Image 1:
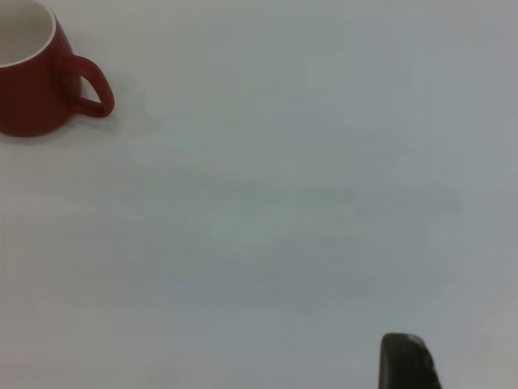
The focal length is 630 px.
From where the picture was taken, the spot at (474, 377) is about 46.3 cm away.
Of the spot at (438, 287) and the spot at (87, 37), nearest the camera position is the spot at (438, 287).
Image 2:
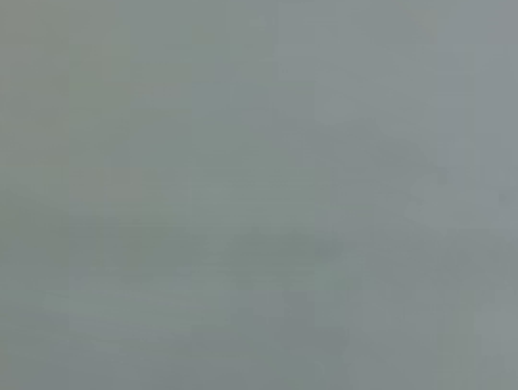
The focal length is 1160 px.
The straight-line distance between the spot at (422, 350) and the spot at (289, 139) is 12.6 cm.
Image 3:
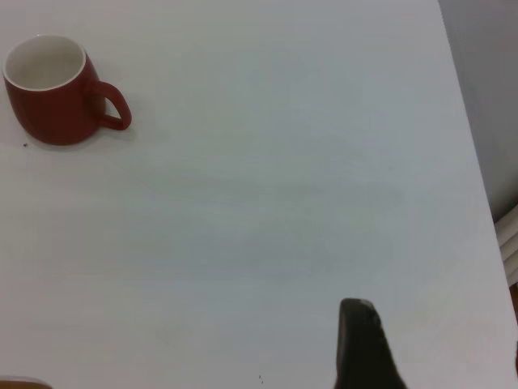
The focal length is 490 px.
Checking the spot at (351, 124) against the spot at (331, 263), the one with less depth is the spot at (331, 263).
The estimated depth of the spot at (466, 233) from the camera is 52.7 cm.
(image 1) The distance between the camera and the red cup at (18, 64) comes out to 47.7 cm.
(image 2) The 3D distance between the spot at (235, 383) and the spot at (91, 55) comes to 19.2 cm.
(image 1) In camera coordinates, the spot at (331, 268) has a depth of 50.3 cm.
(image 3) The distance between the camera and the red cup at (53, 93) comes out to 47.4 cm.
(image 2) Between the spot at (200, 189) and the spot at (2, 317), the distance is 11.4 cm.
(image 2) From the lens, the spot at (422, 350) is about 52.1 cm away.
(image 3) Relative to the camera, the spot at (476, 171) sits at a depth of 56.8 cm.
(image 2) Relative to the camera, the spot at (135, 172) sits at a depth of 55.5 cm.
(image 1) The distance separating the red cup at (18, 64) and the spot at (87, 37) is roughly 14.8 cm.
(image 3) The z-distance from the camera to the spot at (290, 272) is 49.1 cm.
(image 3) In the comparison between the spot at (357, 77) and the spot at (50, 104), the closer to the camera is the spot at (50, 104).
